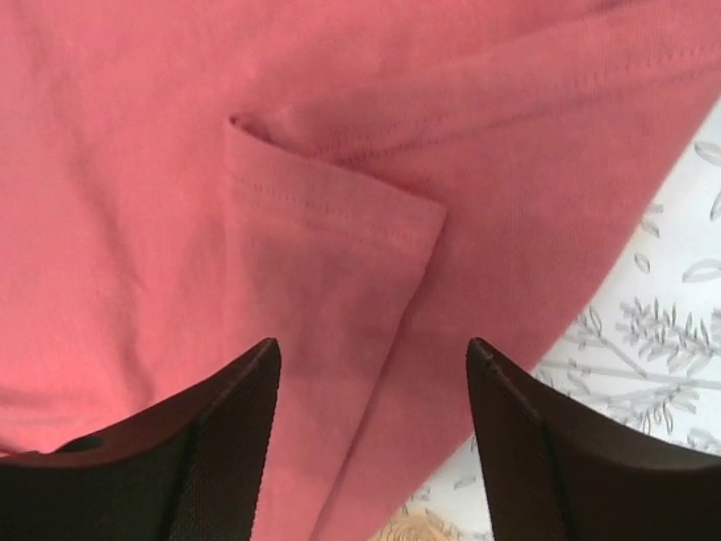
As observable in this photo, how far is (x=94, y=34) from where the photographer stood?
0.573 ft

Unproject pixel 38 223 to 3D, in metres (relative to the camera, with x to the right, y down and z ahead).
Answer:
(-0.120, -0.018, 0.195)

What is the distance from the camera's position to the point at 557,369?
16.9 centimetres

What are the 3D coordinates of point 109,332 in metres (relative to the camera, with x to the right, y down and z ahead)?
(-0.096, 0.024, 0.199)

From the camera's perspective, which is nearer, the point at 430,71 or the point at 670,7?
the point at 670,7

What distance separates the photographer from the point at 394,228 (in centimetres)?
16.7

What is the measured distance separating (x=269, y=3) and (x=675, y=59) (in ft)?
0.389

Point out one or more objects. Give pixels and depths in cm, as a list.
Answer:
- folded sleeve [337, 225]: 17.0 cm

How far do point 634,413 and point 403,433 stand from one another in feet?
0.259

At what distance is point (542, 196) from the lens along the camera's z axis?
15.8cm

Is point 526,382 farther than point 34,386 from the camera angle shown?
No

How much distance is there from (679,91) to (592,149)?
0.026 m

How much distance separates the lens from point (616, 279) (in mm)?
159

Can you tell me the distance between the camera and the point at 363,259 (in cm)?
17.2

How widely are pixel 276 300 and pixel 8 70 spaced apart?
0.123m

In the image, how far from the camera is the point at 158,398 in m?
0.202

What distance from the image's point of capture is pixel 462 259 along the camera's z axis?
0.167 m

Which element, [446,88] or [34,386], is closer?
[446,88]
